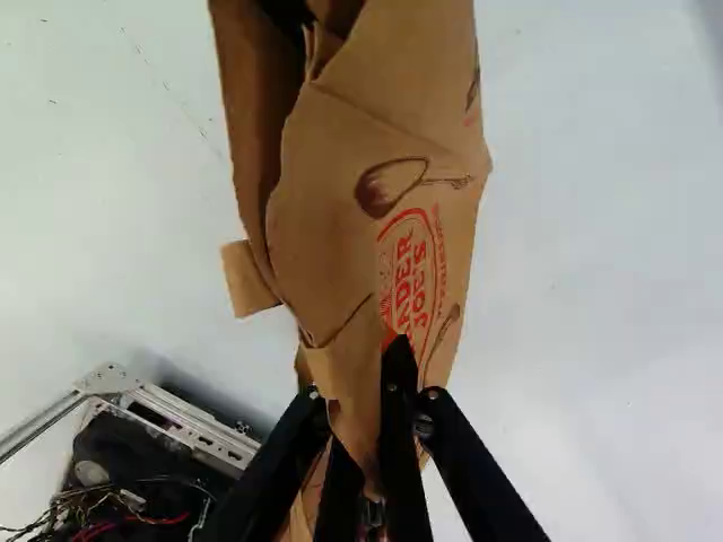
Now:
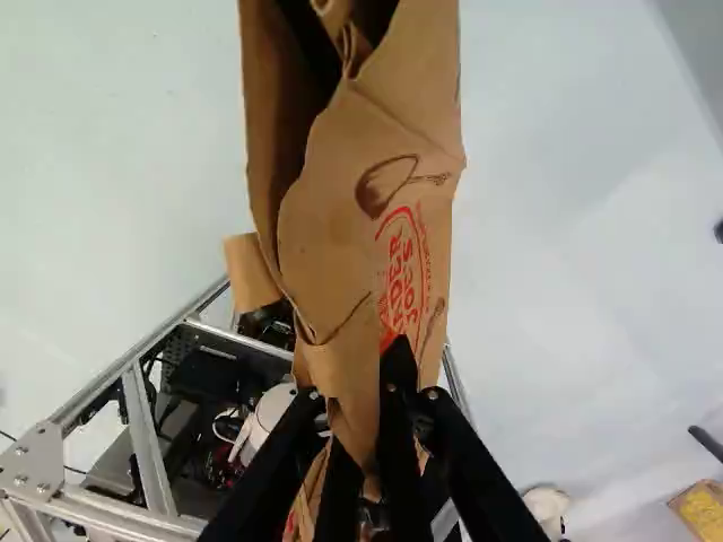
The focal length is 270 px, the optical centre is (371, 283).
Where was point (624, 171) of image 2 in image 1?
[668, 345]
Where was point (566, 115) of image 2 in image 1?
[613, 266]
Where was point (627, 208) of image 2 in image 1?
[662, 389]
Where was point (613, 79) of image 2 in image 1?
[680, 234]
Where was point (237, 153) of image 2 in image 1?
[134, 208]
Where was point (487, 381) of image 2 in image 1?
out of view
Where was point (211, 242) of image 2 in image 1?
[72, 321]
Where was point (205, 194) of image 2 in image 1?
[73, 254]
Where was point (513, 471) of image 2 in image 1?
out of view
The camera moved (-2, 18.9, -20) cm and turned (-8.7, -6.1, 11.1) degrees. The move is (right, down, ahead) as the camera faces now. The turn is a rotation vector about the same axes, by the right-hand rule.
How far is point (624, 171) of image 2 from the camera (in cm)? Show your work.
Match in image 1: (668, 345)
Lens distortion: too large to triangulate
Depth ≈ 58.0 cm
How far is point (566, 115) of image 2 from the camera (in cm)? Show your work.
Match in image 1: (613, 266)
Lens distortion: small
Corrected for the turn = (613, 266) rotated by (8.7, 6.1, -11.1) degrees = (668, 163)
Parallax in x = 668 - 566 = 102 px
Pixels from centre = 668 - 371 = 297 px
Depth = (focal length * move right - pixels from centre * move ahead) / parallax = (270 * (-2) - 297 * (-20)) / 102 = (-540 - (-5940)) / 102 = 5400 / 102 = 52.9 cm
